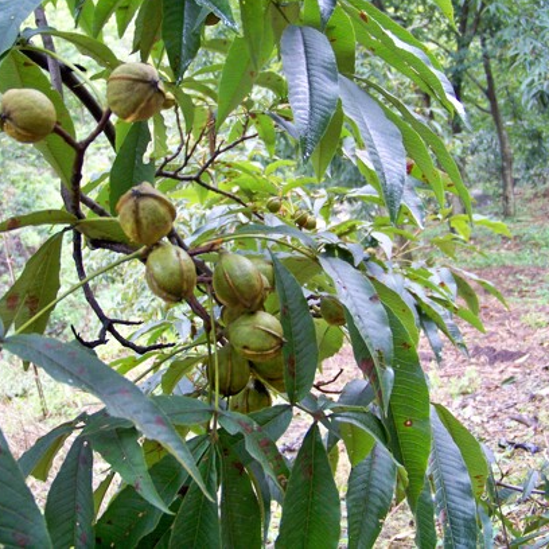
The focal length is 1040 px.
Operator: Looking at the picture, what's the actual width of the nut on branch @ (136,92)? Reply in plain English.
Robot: The nut on branch @ (136,92) is approximately 3.5 cm in width.
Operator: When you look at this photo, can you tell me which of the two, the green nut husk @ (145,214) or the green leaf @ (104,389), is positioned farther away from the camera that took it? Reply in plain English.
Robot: As for the green nut husk @ (145,214) and the green leaf @ (104,389), the farther away is the green nut husk.
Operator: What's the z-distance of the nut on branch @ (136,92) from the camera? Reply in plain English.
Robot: The estimated depth of the nut on branch @ (136,92) from the camera is 60.0 cm.
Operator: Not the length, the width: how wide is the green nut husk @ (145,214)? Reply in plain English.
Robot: Width-wise, the green nut husk @ (145,214) comes in at 3.3 cm.
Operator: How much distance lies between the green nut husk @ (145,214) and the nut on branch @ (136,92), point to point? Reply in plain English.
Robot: The actual distance between the green nut husk @ (145,214) and the nut on branch @ (136,92) is close to 7.1 cm.
